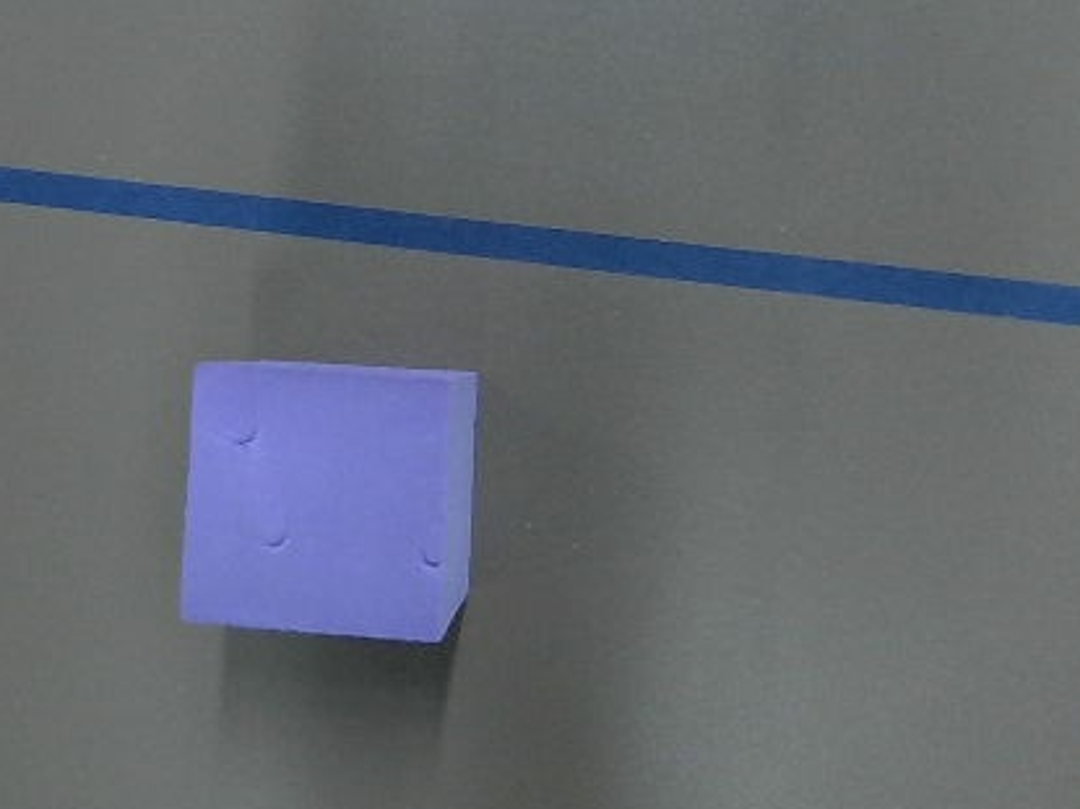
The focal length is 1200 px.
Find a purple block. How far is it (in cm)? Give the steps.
Pixel: (329, 472)
Edges: (322, 629), (336, 365)
Apparent size = sqrt((336 - 322)^2 + (629 - 365)^2) = 264 px
True size ≈ 6.1 cm
Distance = focal length * true size / apparent size = 1200 * 6.1 / 264 = 27.7 cm
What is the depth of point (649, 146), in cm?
33.1
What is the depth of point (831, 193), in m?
0.33
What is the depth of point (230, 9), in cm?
34.5
